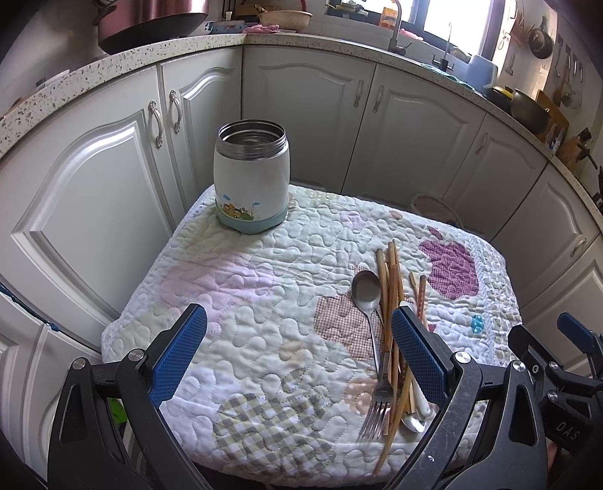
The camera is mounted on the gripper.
[INFO] depth to the open steel-rimmed jar near (251, 181) (cm): 25
[INFO] estimated width of the open steel-rimmed jar near (251, 181) (cm): 9
